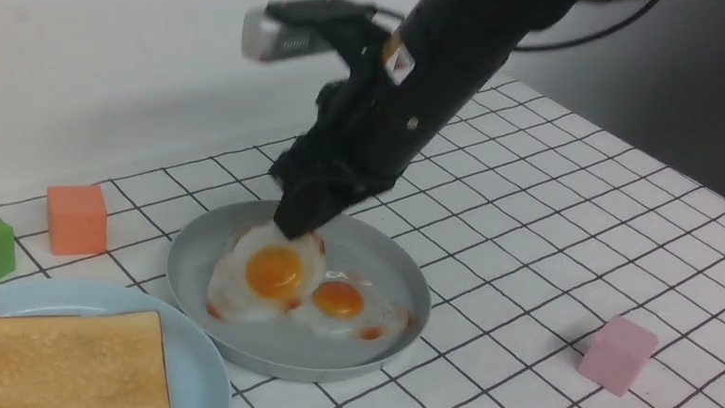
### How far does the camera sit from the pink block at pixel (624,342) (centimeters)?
Roughly 60.9 cm.

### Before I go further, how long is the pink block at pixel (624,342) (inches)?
I make the pink block at pixel (624,342) about 2.0 in.

